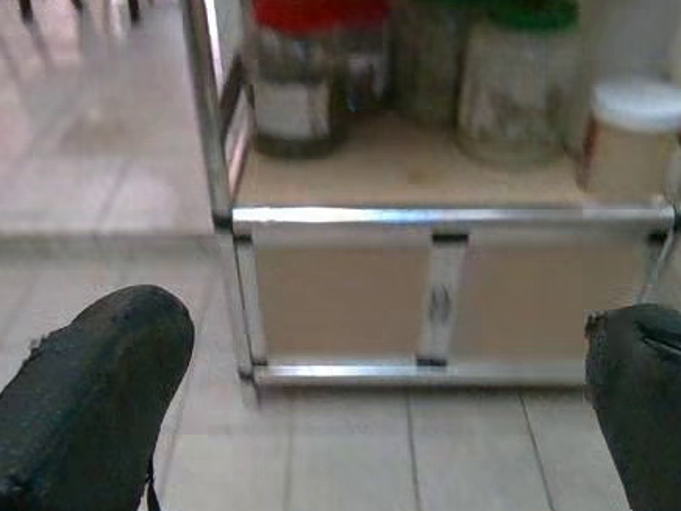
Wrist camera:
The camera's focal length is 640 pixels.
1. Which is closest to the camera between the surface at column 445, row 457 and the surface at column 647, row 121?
Between the surface at column 647, row 121 and the surface at column 445, row 457, the nearer to the camera turns out to be the surface at column 647, row 121.
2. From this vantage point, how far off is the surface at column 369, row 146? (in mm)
The z-distance from the camera to the surface at column 369, row 146 is 909 mm.
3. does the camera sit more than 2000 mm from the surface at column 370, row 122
No.
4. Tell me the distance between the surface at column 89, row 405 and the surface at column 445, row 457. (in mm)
A string stretched from the surface at column 89, row 405 to the surface at column 445, row 457 would measure 919 mm.
